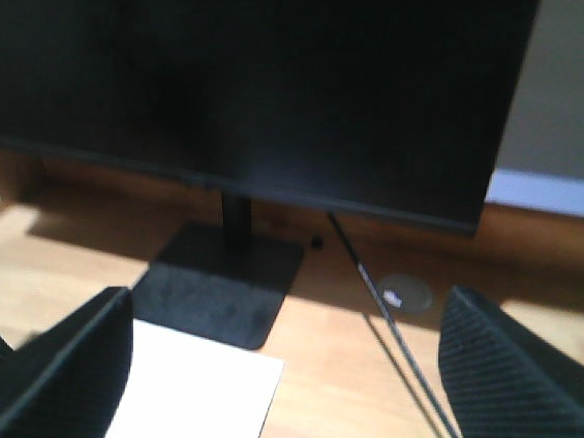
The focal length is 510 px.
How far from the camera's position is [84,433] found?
97 mm

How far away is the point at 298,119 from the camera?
44.7cm

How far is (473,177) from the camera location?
0.427 metres

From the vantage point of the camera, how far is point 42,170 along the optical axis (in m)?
0.793

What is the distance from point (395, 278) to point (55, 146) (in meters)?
0.420

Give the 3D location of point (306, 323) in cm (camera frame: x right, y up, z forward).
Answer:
(1.6, -11.6, 57.3)

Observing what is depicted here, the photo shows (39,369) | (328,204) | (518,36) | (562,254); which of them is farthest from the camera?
(562,254)

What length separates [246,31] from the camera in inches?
16.44

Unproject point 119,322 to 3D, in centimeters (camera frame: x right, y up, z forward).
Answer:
(-3.7, -2.2, 11.1)

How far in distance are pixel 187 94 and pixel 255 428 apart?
30.7 cm

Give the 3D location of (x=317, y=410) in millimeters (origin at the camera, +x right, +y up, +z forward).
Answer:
(24, -177, 484)

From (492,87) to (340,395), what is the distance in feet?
1.013

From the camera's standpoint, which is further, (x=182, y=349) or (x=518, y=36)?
(x=182, y=349)

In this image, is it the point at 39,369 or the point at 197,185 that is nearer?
the point at 39,369

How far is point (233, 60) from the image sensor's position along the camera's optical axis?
0.435 meters

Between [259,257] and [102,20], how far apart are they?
1.082 feet

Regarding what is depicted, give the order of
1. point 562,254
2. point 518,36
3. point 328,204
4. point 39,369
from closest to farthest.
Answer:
1. point 39,369
2. point 518,36
3. point 328,204
4. point 562,254

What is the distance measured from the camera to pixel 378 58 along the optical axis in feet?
1.308

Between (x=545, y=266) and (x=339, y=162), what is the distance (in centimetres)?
34.7

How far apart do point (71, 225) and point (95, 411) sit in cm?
67.3

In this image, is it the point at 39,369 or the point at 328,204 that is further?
the point at 328,204

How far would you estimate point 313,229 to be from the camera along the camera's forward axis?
2.334 ft

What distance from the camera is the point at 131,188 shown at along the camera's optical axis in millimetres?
765
